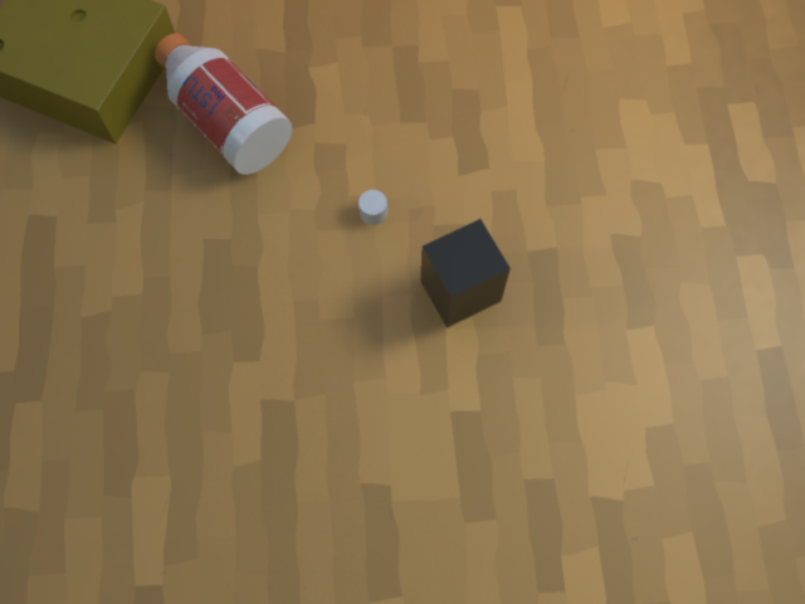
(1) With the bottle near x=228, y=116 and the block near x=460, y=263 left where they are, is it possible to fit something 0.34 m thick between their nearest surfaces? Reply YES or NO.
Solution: NO.
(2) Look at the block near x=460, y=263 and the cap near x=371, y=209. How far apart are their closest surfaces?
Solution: 0.06 m.
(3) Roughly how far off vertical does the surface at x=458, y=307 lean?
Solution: 0 deg.
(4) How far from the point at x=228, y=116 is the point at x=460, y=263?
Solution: 0.22 m.
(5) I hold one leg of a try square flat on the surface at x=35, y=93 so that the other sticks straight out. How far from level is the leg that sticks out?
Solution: 0 deg.
